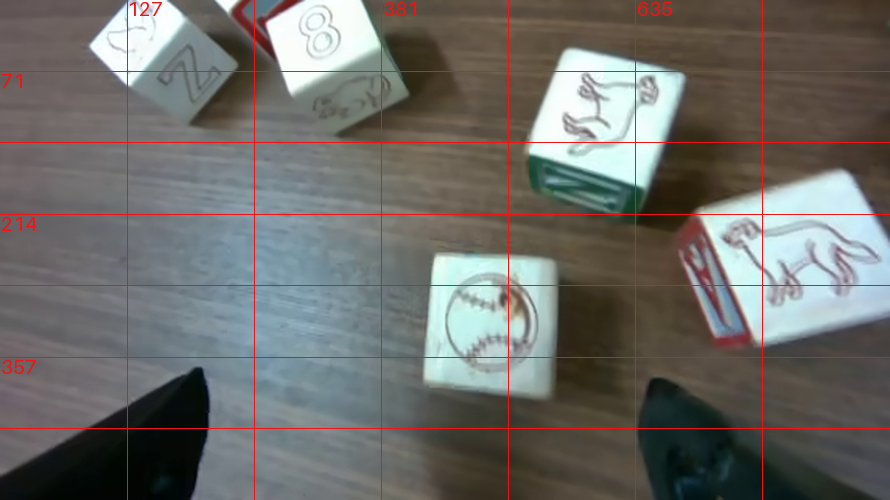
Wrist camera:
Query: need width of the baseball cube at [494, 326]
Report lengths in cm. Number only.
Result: 3.0
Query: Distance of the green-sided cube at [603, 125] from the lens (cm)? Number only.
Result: 12.0
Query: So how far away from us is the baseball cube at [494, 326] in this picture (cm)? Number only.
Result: 11.4
